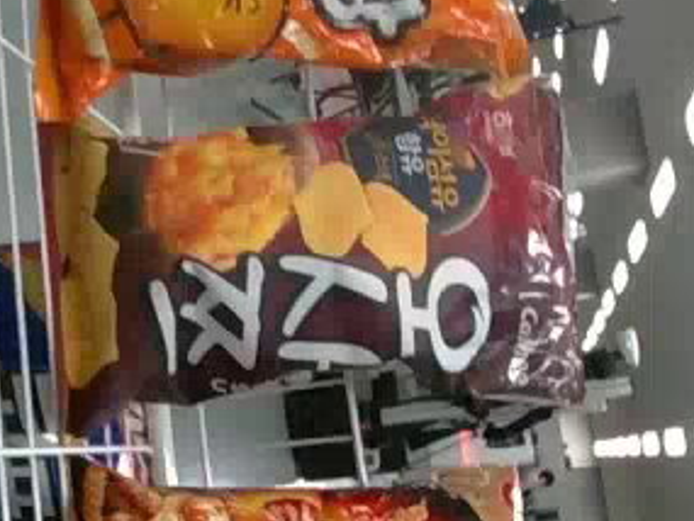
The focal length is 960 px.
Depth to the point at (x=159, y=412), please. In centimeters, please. 47.2 centimeters
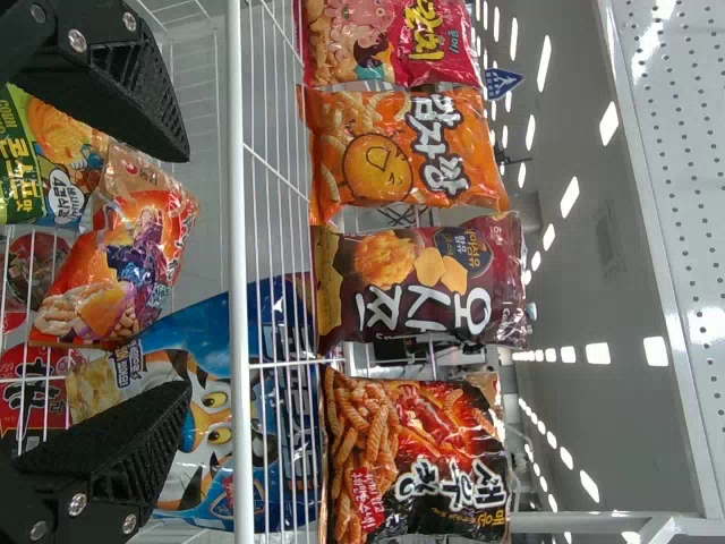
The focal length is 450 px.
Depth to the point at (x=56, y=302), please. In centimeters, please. 42.6 centimeters
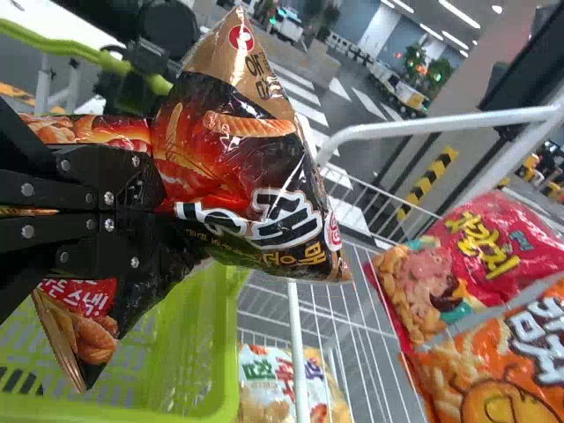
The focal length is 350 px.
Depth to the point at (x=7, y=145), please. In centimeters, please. 10.2 centimeters
